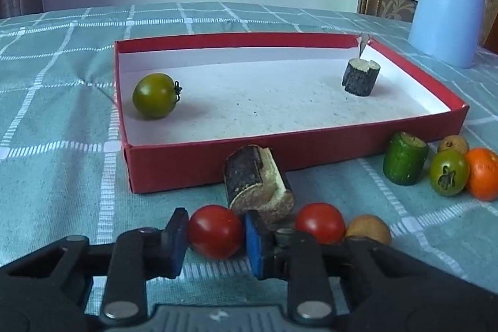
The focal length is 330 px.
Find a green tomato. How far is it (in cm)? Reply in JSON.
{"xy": [448, 172], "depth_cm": 18.7}
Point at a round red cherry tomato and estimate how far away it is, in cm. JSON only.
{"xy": [215, 231], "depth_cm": 13.8}
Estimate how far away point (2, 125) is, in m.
0.231
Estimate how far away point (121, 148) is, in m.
0.221
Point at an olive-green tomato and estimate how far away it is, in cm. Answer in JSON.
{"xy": [154, 96], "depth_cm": 23.6}
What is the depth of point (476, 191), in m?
0.191
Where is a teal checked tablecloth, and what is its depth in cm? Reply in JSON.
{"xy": [6, 130], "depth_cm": 22.6}
